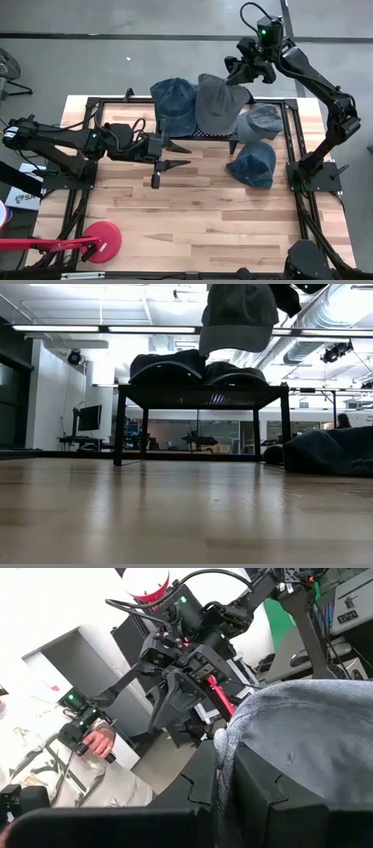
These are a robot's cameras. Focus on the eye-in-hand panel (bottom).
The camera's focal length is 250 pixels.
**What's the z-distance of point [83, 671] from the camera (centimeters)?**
About 411.6 cm

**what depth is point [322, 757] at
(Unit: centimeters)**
About 12.8 cm

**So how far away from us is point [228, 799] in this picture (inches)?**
About 3.5 in

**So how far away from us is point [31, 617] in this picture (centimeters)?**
About 366.9 cm

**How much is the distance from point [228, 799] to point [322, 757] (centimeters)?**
About 6.9 cm

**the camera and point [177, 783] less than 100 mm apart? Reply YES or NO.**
YES

